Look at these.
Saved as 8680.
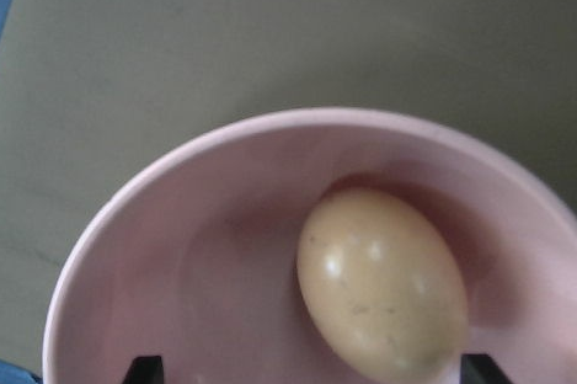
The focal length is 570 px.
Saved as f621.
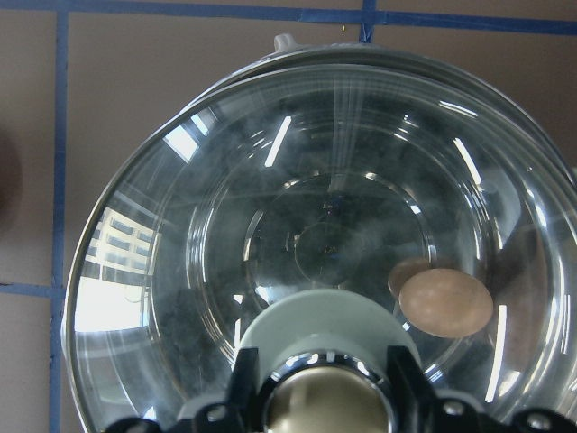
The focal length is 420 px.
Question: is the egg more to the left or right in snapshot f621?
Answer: Right

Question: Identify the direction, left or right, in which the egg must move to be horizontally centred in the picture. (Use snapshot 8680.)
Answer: Left

